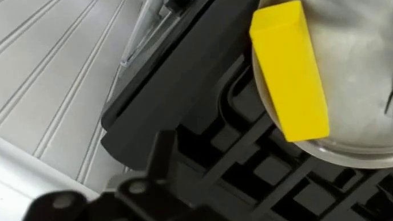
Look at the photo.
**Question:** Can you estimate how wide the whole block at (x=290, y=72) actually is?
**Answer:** My estimate is 1.2 inches.

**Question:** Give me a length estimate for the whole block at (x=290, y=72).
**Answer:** Maybe 3.3 inches.

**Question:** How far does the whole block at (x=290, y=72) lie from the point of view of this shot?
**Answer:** Somewhere near 9.1 inches.

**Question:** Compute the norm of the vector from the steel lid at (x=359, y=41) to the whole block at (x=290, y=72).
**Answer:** Best guess: 2.2 inches.

